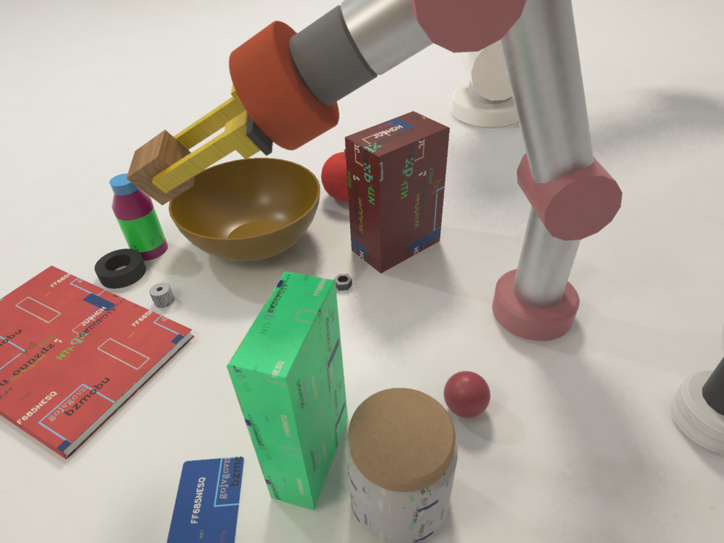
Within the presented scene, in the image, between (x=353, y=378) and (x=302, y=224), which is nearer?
(x=353, y=378)

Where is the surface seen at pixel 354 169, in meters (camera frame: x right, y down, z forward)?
(-0.008, -0.117, 0.572)

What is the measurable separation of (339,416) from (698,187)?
2.182ft

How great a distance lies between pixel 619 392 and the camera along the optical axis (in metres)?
0.49

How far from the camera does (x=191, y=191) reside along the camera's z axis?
2.231 ft

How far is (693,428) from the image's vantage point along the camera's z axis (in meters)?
0.44

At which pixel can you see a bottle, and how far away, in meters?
(137, 218), 0.624 meters

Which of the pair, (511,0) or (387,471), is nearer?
(511,0)

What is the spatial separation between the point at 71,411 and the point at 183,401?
0.10 meters

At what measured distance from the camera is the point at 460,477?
429 mm

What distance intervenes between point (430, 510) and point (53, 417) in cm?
36.2

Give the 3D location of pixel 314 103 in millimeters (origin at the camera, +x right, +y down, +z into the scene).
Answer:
(-32, -114, 341)

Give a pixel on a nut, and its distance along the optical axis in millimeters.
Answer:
(343, 279), 619 millimeters

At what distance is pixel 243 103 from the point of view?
0.33 m

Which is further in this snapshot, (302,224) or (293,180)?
(293,180)

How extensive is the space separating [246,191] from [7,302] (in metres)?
0.32

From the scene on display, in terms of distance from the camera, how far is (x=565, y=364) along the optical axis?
1.690 ft

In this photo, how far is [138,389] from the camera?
1.665 feet

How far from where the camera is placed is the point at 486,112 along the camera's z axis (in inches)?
35.60
